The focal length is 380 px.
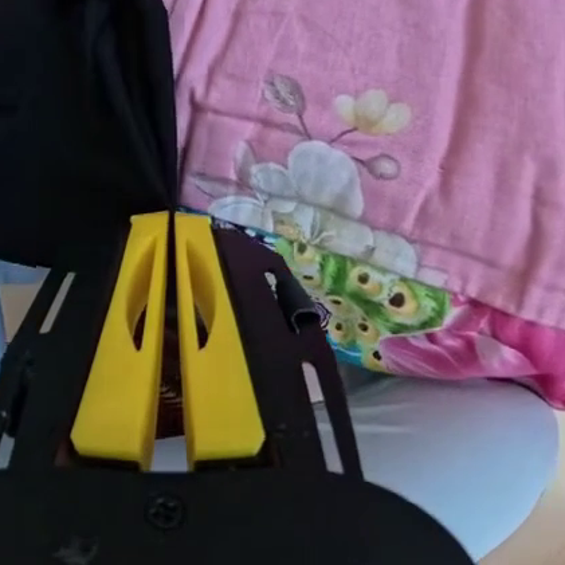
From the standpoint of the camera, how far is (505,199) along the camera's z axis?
199mm

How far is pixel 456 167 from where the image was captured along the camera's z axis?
0.204 metres

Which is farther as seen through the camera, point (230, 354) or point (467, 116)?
point (467, 116)

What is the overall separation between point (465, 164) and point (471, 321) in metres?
0.097

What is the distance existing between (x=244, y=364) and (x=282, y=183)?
0.167 m

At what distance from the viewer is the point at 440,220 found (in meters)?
0.213

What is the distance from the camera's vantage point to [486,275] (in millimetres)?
217

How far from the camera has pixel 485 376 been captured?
0.255 metres

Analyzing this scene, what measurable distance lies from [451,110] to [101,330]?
216mm

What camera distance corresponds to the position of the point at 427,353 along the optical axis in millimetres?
273

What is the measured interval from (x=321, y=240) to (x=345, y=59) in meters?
0.111

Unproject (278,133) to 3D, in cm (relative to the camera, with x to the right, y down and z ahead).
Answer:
(0.0, -8.9, 21.7)

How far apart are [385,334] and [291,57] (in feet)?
0.655

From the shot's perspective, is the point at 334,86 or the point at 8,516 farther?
the point at 334,86

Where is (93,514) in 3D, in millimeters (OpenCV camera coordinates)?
(-24, 35, 45)

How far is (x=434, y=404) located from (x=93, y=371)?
26.4 centimetres

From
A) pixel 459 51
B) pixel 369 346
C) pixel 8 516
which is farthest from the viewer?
pixel 369 346

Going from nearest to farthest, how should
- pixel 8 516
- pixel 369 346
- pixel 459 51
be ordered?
1. pixel 8 516
2. pixel 459 51
3. pixel 369 346

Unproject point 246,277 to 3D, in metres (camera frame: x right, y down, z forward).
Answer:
(-0.009, -0.001, 0.095)

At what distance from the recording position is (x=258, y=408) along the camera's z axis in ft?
0.231

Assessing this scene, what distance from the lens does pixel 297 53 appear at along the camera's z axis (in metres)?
0.207

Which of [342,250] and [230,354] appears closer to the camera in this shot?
[230,354]

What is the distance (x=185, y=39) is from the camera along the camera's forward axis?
21.9 cm
